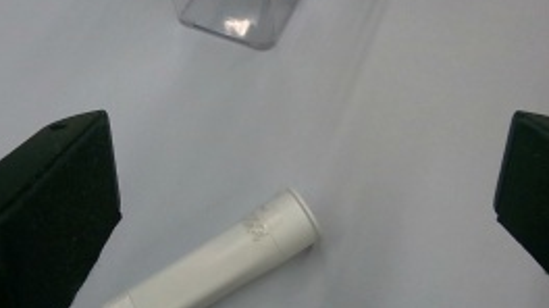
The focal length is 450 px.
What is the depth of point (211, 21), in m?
0.249
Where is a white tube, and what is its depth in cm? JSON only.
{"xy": [269, 238], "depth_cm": 17.6}
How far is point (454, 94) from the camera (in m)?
0.226
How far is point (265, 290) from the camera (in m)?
0.190
